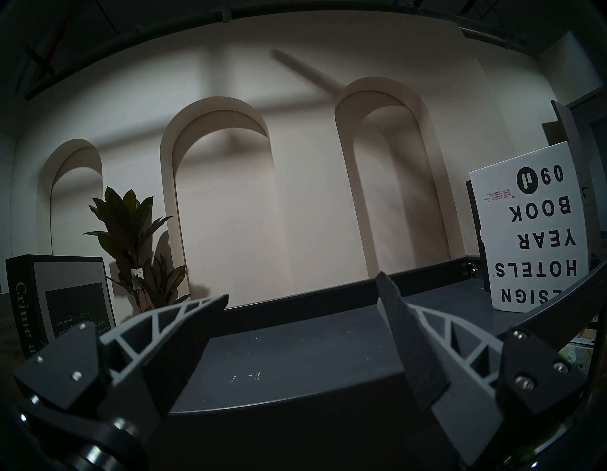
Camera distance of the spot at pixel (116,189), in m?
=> It's 1.504 m away.
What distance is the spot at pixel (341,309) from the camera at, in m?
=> Close to 0.497 m.
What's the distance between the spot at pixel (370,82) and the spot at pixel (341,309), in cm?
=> Somewhere around 194.8 cm.
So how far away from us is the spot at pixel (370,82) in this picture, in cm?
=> It's roughly 174.6 cm from the lens.
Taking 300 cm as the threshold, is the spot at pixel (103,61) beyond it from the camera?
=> No
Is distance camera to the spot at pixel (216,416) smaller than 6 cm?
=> No
